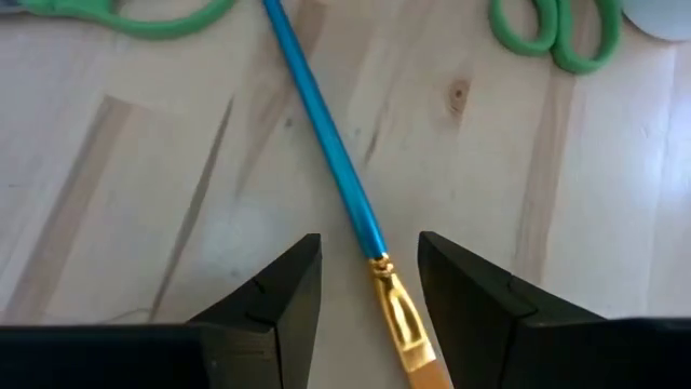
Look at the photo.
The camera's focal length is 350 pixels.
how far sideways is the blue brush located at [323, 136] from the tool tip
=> 17 mm left
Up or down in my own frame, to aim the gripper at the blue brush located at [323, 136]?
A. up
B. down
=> A.
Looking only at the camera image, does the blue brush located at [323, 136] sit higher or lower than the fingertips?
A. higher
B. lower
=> A.
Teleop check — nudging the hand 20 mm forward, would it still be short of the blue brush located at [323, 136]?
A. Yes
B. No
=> A.
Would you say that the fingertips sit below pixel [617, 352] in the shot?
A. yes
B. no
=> B.
